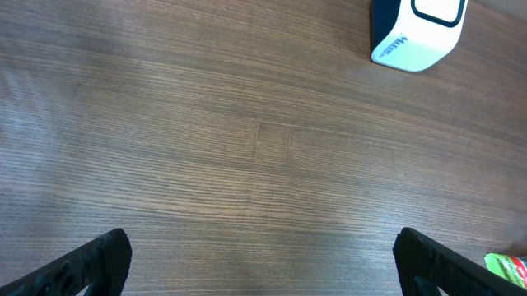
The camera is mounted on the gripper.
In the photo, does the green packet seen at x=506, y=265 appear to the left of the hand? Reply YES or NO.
NO

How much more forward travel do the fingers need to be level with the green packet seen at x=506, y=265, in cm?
~15.4 cm

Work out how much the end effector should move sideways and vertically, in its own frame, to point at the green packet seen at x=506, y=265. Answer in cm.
29.1 cm to the right, then 19.5 cm down

